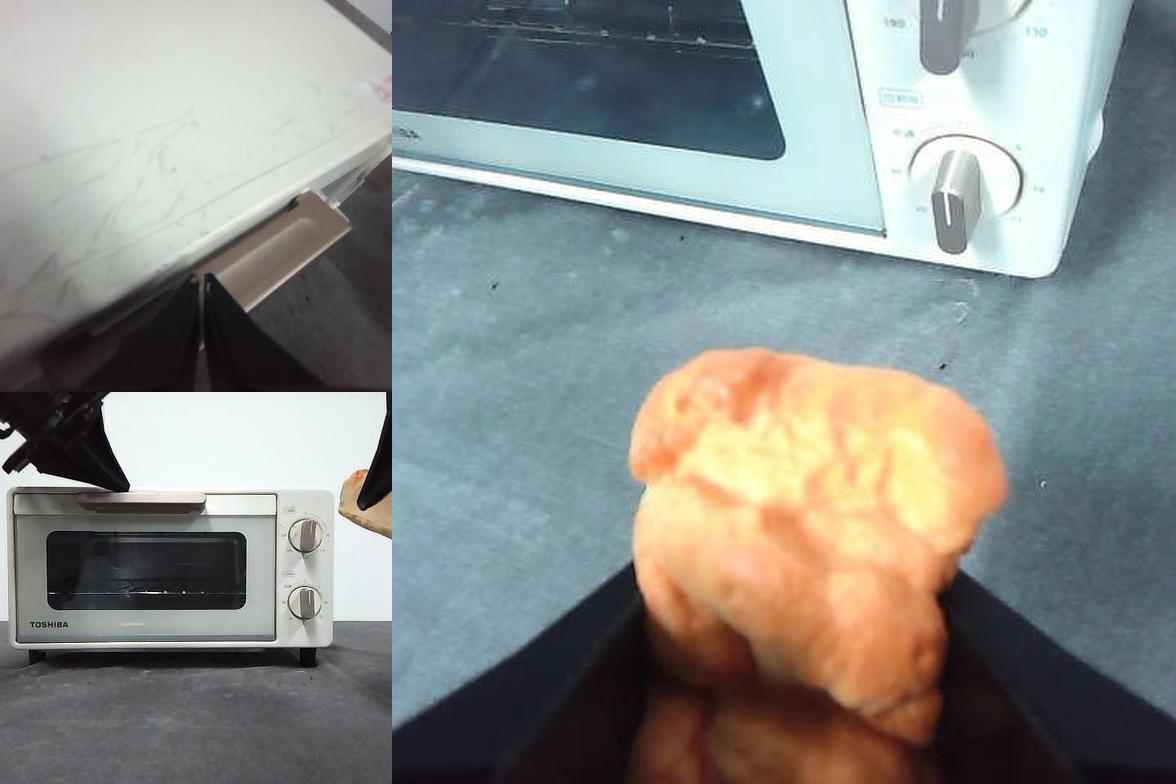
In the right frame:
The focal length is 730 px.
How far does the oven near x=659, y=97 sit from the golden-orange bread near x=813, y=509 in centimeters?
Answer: ~34.7 cm.
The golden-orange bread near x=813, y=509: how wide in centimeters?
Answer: ~4.0 cm.
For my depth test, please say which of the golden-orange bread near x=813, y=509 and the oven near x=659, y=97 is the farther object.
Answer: The oven.
